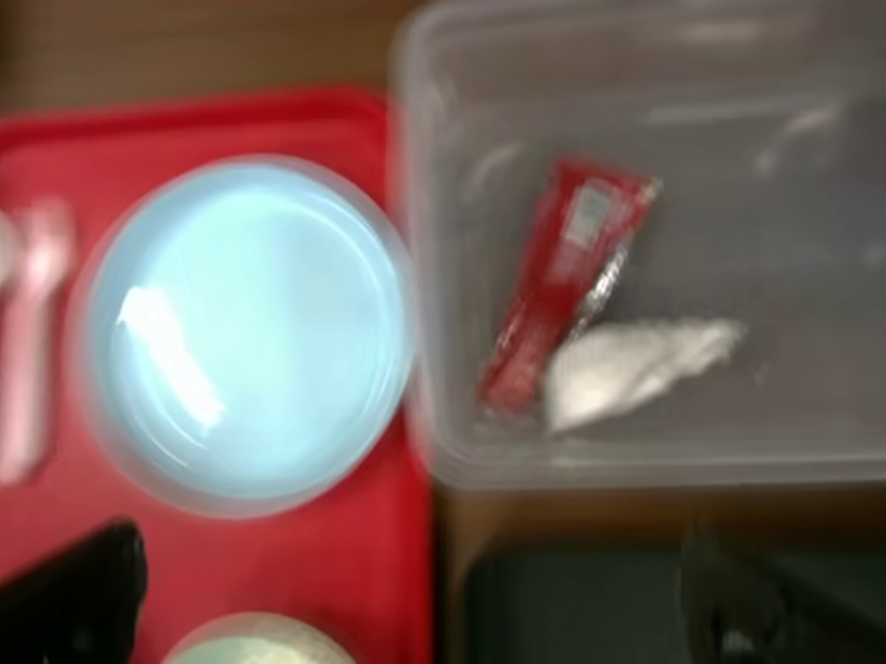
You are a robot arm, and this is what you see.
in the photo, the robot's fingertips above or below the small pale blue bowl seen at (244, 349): below
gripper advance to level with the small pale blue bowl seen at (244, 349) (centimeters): 23
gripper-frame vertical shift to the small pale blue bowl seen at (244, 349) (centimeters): down: 8
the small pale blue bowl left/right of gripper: left
